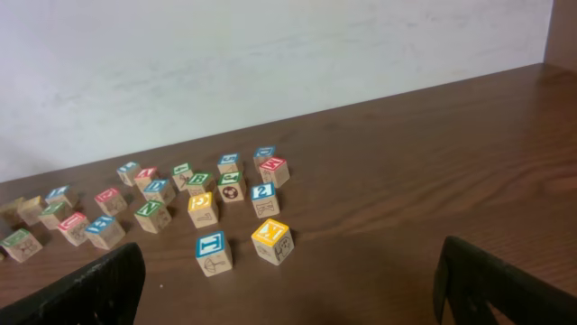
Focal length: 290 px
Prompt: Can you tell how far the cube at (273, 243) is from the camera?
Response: about 288 mm

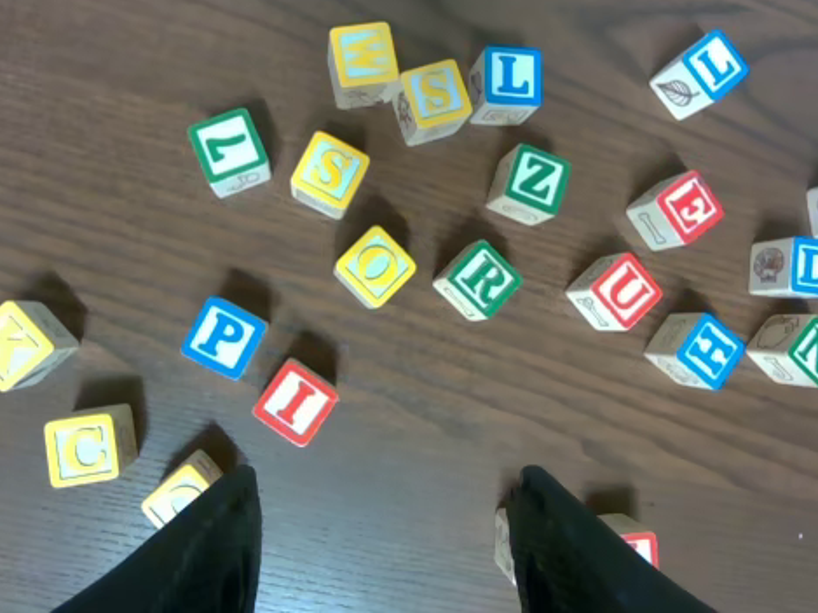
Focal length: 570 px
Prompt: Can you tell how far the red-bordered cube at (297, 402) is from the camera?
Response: about 266 mm

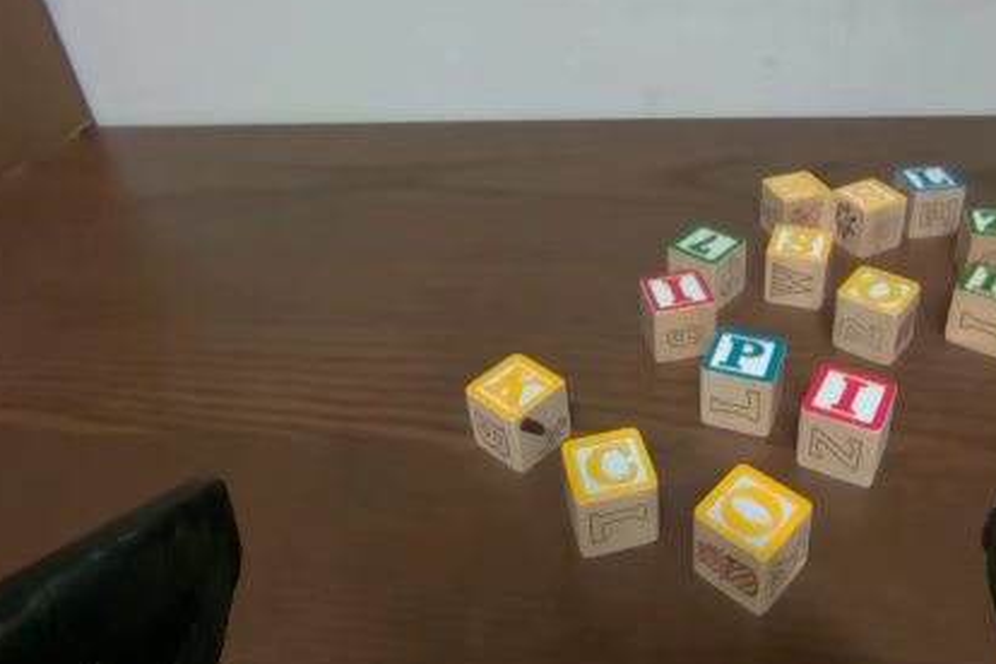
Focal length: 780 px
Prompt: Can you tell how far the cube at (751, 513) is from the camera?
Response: about 257 mm

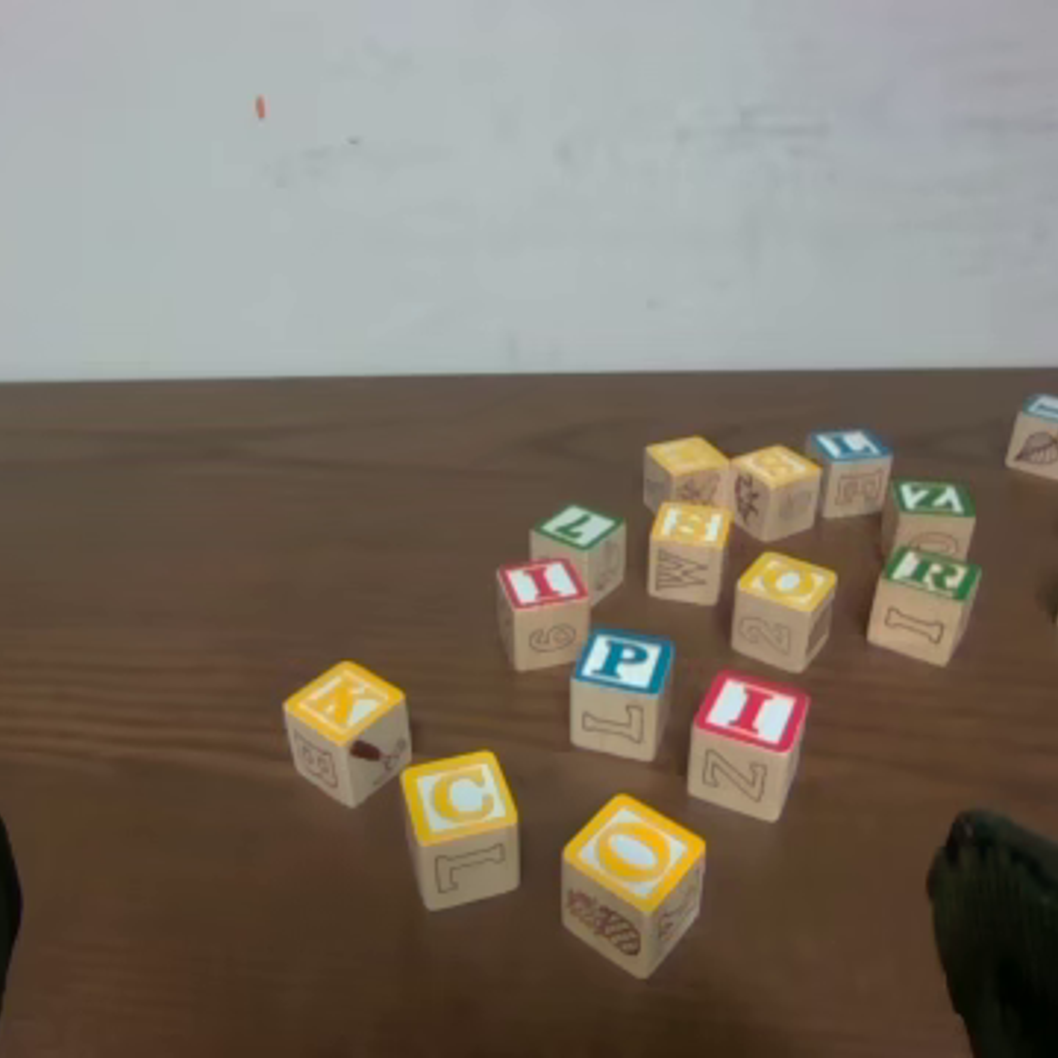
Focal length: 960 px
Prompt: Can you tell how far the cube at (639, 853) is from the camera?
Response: about 257 mm

